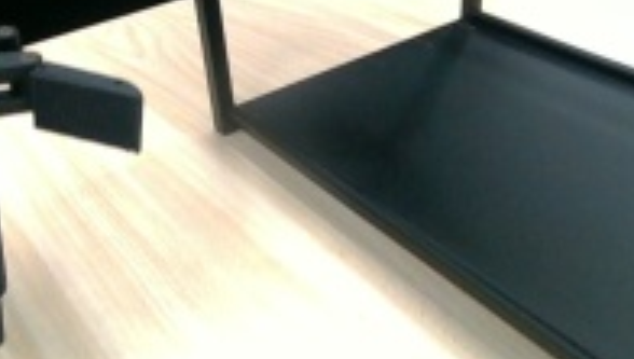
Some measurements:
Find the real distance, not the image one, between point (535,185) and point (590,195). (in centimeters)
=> 2.4 cm
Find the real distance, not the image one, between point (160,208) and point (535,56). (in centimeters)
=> 25.8 cm
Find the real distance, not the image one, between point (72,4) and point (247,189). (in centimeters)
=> 92.2 cm
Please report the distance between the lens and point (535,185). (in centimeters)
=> 34.5 cm
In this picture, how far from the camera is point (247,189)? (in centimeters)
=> 36.2 cm
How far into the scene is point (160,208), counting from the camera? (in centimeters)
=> 35.2 cm
